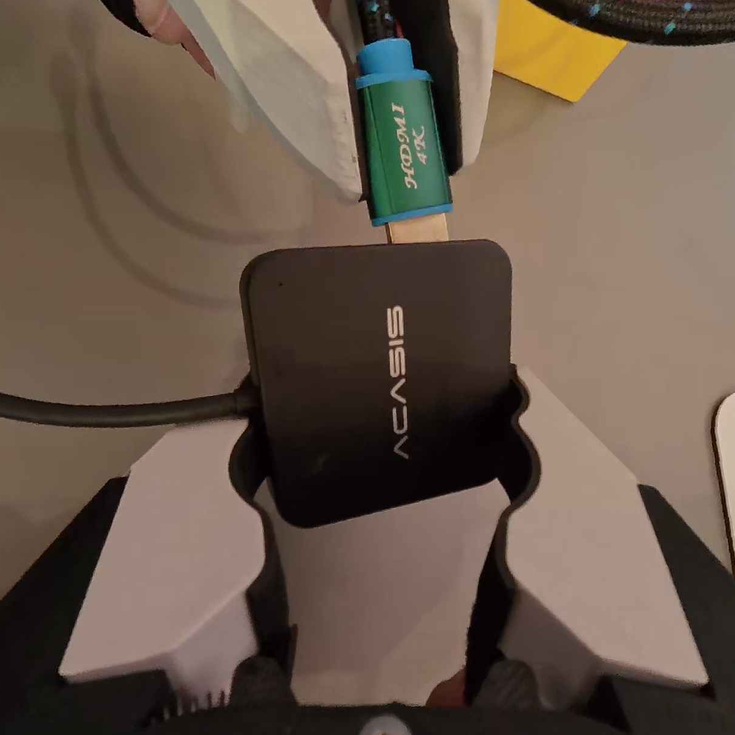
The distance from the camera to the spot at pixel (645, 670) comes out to 5.6 centimeters.
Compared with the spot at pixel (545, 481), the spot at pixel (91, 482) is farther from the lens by 9.8 centimeters.
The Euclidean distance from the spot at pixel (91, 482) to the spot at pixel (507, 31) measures 31.1 centimeters.
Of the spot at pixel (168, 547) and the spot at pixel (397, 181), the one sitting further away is the spot at pixel (397, 181).
